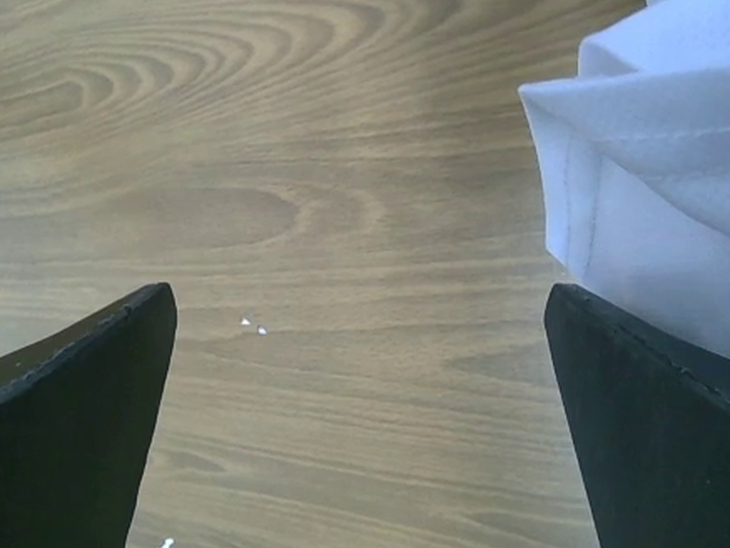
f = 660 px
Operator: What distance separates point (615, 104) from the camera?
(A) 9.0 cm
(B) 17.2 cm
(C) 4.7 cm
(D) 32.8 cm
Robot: A
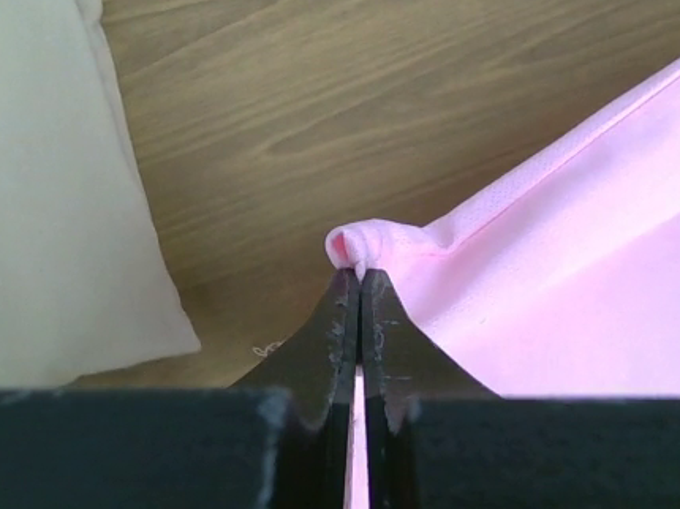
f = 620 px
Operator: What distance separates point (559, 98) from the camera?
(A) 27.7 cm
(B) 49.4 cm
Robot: A
